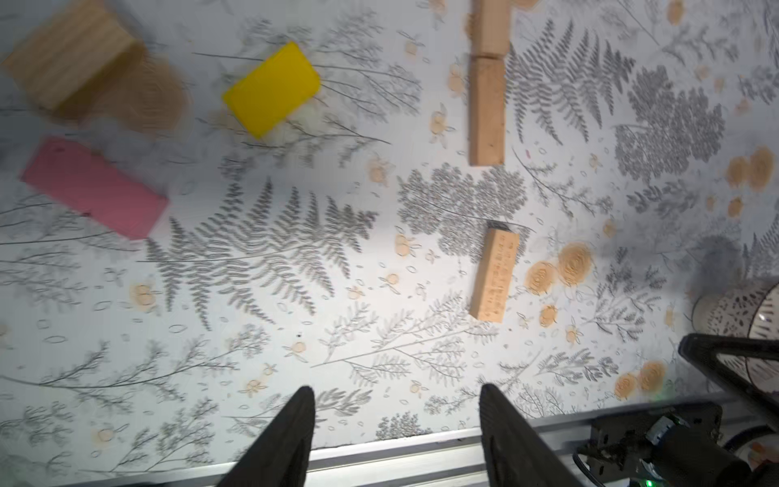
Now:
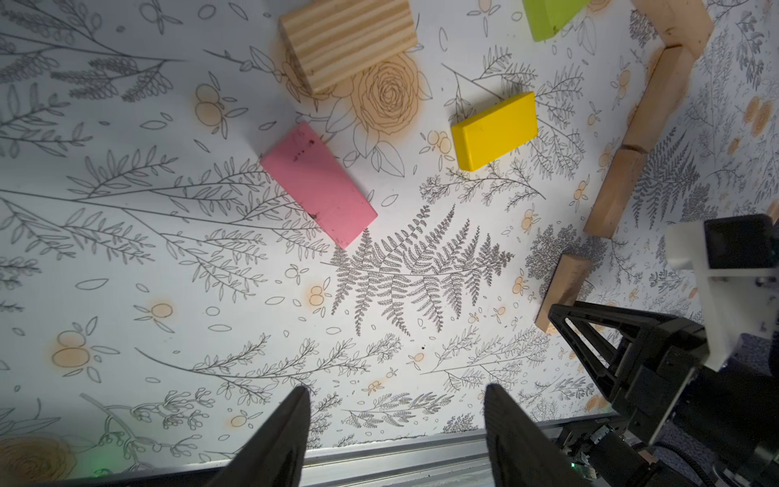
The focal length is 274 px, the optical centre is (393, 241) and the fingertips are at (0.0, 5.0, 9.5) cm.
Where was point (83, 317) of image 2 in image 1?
out of view
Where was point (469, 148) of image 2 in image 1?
[241, 113]
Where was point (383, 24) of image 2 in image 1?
[92, 36]
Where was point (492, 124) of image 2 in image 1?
[256, 84]
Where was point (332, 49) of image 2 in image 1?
[50, 71]
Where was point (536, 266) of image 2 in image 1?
[418, 220]
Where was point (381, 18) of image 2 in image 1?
[88, 32]
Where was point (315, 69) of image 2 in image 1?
[41, 91]
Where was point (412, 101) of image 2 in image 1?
[175, 93]
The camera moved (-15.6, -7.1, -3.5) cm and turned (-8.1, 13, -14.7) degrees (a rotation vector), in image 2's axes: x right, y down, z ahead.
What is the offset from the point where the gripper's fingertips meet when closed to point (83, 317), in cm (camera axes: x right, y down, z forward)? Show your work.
In image 1: out of view, so can't triangulate
Estimated depth ≈ 13.1 cm
Right of the camera ≈ -14.9 cm
Down from the camera ≈ 3.4 cm
Offset = (right, down, depth) - fingertips = (-14.9, 3.4, 13.1) - (0.0, 5.0, 9.5) = (-14.9, -1.6, 3.6) cm
Would closing now pinch that exact spot? no
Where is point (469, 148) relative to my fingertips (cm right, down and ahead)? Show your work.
In image 1: (241, 113)
Lens distortion: small
Without the rotation = (241, 113) rotated by (8.1, -13, 14.7) degrees = (182, -20)
Disparity in x = 182 - 469 = -287 px
Pixels from centre = 182 - 393 = -211 px
Depth = (focal length × move right - pixels from centre × move ahead) / disparity = (274 × (-15.6) - (-211) × (-3.5)) / (-287) = (-4274.4 - 738.5) / (-287) = -5012.9 / (-287) = 17.5 cm
Right of the camera ≈ 4.9 cm
Down from the camera ≈ -5.6 cm
Offset = (right, down, depth) - fingertips = (4.9, -5.6, 17.5) - (0.0, 5.0, 9.5) = (4.9, -10.6, 8.0) cm
Would closing now pinch that exact spot? no
